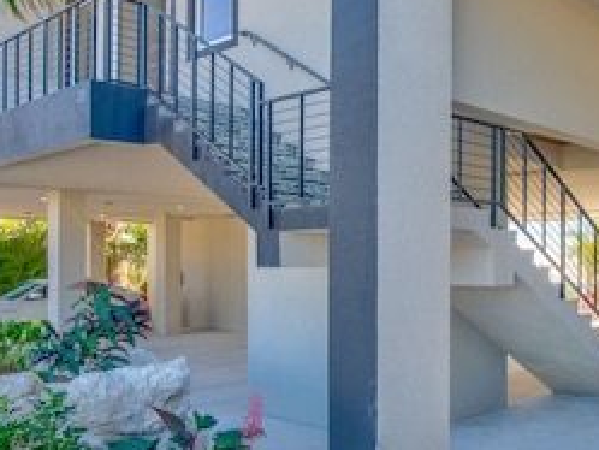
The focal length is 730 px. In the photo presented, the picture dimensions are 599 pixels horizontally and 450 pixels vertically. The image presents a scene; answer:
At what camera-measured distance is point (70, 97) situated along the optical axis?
8.44 m

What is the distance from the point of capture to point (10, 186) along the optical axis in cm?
1321

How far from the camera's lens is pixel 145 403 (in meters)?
5.30

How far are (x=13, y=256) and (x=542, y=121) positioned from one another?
17.1 metres

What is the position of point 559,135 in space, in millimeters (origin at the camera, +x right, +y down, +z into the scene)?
(2583, -903, 6993)

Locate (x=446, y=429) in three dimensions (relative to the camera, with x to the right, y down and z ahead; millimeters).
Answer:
(1032, 1451, 4977)

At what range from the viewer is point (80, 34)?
971cm

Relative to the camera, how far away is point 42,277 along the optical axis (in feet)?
69.1

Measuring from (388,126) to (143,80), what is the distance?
464 centimetres

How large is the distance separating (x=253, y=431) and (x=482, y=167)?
4727 mm

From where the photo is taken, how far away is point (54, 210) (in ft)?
47.0

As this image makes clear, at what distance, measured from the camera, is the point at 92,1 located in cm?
839

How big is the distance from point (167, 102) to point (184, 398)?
3.64 metres

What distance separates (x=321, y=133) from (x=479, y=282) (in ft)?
8.51

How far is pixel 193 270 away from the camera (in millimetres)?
20079

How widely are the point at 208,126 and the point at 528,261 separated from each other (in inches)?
148

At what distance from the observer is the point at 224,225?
64.6 feet

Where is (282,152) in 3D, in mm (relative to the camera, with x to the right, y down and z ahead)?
(-116, -758, 8253)
